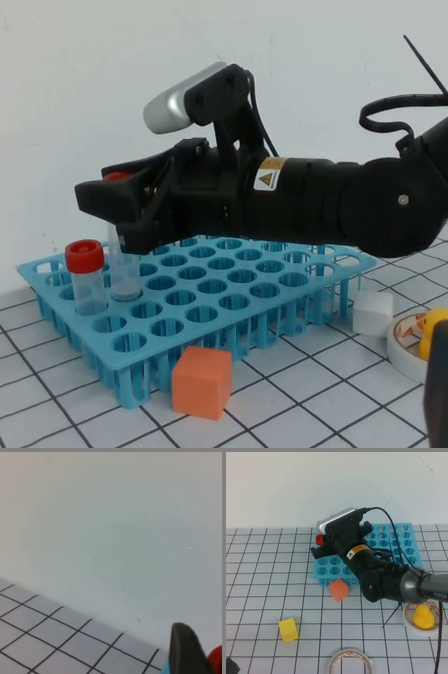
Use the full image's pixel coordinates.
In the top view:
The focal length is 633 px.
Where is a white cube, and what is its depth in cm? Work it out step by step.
Location: (374, 311)
Endpoints: (371, 335), (374, 291)
Size in pixels = √((374 - 371)² + (335 - 291)²) = 44 px
True size ≈ 4.2 cm
Depth = focal length × true size / size in pixels = 633 × 4.2 / 44 = 60.4 cm
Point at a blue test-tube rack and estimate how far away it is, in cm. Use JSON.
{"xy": [215, 297], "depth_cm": 53.8}
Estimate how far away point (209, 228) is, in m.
0.451
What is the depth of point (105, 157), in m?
0.692
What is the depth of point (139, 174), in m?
0.444
